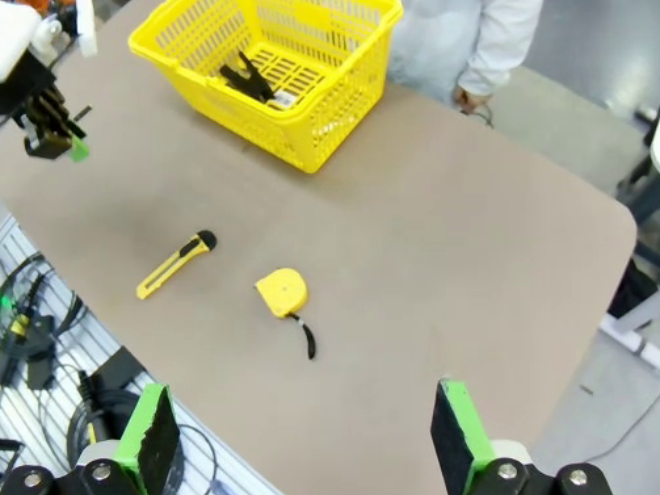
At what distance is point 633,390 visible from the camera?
1360 mm

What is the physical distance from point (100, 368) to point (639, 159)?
80.64 inches

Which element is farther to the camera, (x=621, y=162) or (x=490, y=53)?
(x=621, y=162)

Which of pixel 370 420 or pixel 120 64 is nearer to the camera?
pixel 370 420

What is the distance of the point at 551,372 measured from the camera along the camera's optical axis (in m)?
0.551

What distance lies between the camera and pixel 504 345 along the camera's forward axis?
0.574 metres

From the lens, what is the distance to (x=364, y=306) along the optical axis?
0.620m

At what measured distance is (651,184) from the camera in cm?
120.7

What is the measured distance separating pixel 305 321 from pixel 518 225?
32.4 centimetres

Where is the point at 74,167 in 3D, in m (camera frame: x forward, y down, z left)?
(0.803, -0.153, 0.482)

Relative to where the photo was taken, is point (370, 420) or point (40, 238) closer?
point (370, 420)

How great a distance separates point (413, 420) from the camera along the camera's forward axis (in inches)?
21.76

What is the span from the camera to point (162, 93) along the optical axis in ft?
2.751

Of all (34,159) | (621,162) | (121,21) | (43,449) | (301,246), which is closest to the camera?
(301,246)

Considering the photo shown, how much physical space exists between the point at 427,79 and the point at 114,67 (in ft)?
2.130

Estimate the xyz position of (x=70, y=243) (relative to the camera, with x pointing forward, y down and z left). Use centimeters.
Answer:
(73.4, -0.7, 44.4)

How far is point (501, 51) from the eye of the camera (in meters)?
0.761

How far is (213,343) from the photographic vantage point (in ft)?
2.061

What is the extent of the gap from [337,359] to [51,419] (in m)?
0.589

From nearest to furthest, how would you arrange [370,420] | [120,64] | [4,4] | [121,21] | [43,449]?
[4,4] → [370,420] → [43,449] → [120,64] → [121,21]

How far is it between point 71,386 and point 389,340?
60.7 cm

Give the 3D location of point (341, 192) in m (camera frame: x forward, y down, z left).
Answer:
(0.693, -0.080, -0.018)

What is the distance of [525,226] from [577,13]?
2.108 meters
